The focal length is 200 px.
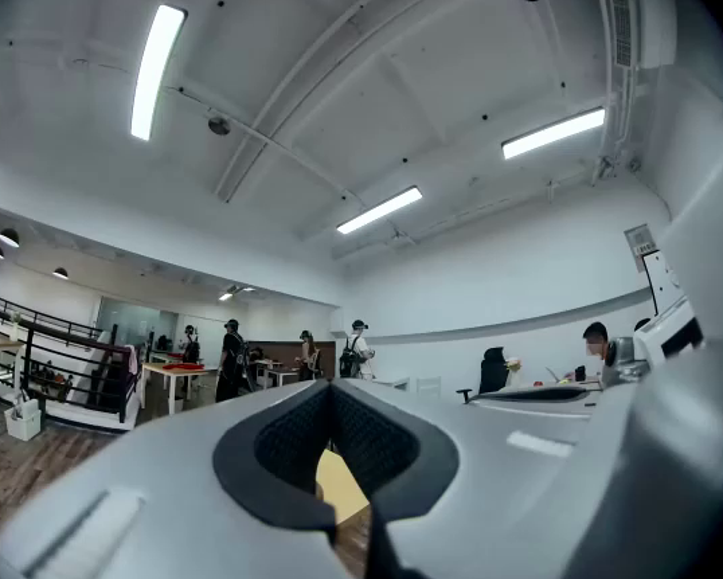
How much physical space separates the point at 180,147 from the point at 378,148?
110.23 inches

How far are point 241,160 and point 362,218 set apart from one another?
186.7 centimetres

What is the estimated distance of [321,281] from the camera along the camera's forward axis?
13.897 ft

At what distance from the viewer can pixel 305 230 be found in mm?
3872

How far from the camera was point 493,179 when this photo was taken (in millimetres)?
2702

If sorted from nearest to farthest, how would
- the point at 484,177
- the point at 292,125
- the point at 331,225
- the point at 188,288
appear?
the point at 292,125 → the point at 484,177 → the point at 331,225 → the point at 188,288

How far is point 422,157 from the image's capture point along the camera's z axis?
246.8cm

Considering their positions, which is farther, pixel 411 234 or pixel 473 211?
pixel 411 234

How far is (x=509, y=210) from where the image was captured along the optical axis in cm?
298.5

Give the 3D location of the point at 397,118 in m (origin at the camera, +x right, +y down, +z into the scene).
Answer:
(0.482, -1.993, 1.964)

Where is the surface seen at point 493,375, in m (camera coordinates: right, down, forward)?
(1.879, 1.200, 2.556)

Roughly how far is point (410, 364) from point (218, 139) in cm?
466.9

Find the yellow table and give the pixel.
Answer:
[342, 482]

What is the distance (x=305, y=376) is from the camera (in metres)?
3.92

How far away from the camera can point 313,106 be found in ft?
5.33

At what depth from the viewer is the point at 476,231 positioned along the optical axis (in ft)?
10.81

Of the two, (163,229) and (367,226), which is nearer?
(163,229)

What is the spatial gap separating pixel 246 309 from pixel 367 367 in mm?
5553
